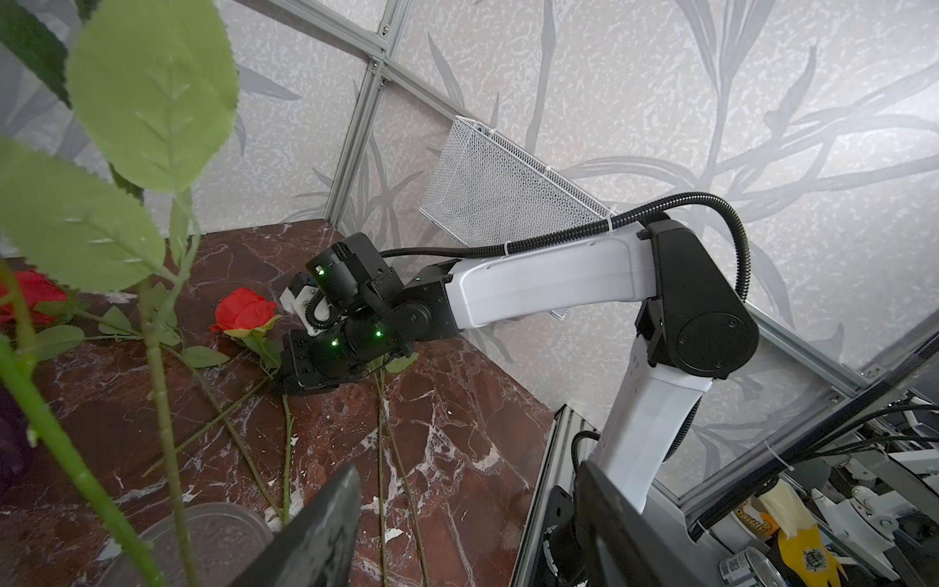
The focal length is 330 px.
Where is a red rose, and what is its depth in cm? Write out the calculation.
Position in the image: (242, 312)
Opposite edges: (240, 337), (254, 292)
Span in the image = sqrt((254 - 240)**2 + (337 - 292)**2) = 47 px
Physical span ~ 6.1 cm
Distance = focal length * physical span / span in the image = 330 * 6.1 / 47 = 42.8 cm
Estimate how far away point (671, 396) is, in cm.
30.1
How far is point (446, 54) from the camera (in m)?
0.665
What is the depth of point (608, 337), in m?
0.672
